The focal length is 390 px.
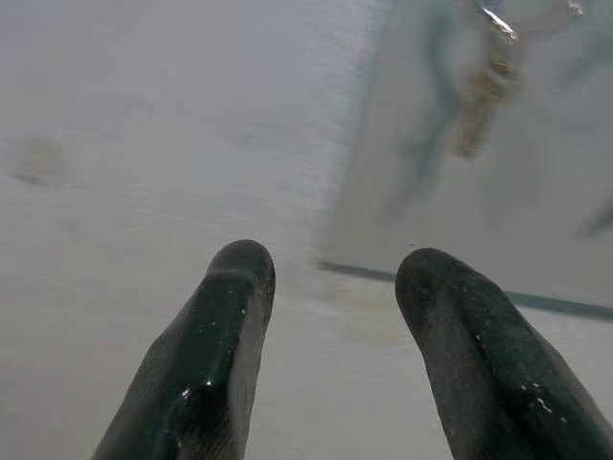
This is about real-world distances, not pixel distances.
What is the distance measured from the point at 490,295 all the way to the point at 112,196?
185 millimetres

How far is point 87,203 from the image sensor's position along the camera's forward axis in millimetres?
199

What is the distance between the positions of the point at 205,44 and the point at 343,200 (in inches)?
3.82

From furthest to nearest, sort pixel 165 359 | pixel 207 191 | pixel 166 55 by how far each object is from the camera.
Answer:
pixel 207 191 > pixel 166 55 > pixel 165 359

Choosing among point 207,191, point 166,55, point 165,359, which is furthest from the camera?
point 207,191

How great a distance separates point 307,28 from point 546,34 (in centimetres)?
10.5

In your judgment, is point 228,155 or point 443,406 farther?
point 228,155

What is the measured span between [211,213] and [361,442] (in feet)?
0.68

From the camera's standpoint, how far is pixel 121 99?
0.18m

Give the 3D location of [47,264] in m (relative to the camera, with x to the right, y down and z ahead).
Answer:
(-0.141, 0.019, 0.212)

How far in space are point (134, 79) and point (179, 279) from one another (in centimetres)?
10.6

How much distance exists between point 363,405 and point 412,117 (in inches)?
7.74

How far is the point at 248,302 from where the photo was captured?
73 millimetres

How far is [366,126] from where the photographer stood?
191mm

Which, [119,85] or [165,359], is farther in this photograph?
[119,85]

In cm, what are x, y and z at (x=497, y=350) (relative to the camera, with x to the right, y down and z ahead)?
(2.9, 1.9, 6.3)

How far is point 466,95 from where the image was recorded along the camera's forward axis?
18.5cm

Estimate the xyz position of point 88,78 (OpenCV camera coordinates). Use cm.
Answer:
(-9.7, -6.6, 17.3)

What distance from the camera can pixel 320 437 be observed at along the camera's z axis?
28.7 centimetres

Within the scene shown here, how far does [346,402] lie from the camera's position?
10.74 inches

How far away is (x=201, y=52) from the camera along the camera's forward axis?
0.17 m

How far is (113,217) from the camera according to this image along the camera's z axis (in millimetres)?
203
